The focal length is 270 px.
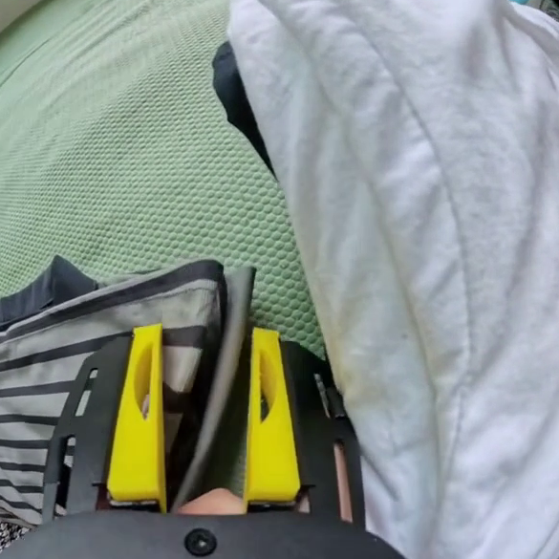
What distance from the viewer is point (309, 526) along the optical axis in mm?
40

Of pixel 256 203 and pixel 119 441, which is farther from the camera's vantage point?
pixel 256 203

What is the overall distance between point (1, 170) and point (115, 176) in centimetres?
24.5

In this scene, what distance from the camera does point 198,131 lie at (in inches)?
8.30

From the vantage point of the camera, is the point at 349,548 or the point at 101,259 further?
the point at 101,259

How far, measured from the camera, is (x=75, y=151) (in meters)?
0.22

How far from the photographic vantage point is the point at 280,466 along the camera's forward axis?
5.9 centimetres

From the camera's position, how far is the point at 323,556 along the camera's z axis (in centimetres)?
3.5

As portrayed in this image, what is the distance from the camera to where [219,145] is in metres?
0.21

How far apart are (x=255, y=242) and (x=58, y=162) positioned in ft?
0.81

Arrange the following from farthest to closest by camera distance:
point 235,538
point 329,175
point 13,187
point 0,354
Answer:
point 13,187, point 0,354, point 329,175, point 235,538

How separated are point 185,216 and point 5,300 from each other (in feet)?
0.77

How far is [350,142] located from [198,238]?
0.15m

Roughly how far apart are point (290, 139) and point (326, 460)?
90 mm

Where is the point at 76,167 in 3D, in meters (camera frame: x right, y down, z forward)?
(-0.196, -0.129, 0.216)

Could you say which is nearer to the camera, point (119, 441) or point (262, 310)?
point (119, 441)

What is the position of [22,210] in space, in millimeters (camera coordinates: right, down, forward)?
(-288, -102, 216)

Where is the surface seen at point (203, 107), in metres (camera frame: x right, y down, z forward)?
(-0.058, -0.158, 0.214)

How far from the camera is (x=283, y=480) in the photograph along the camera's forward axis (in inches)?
2.18

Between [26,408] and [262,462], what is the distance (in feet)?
0.86

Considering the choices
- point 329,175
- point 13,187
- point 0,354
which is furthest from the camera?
point 13,187

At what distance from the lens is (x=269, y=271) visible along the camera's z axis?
187 mm

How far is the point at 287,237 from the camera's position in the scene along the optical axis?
18.9cm
